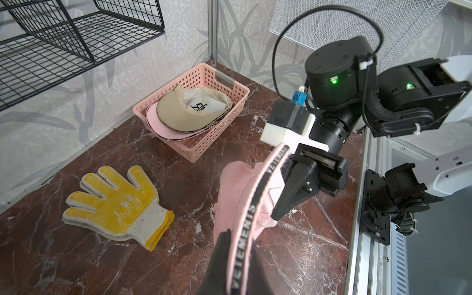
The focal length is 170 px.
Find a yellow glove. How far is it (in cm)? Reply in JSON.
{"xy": [120, 210], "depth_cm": 37.5}
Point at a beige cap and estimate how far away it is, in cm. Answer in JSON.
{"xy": [184, 117], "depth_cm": 44.3}
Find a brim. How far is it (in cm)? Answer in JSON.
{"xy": [238, 264], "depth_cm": 6.0}
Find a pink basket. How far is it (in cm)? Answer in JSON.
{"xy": [200, 77], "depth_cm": 61.3}
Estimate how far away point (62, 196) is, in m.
0.385
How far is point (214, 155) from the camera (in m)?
0.496
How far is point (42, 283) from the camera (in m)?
0.305
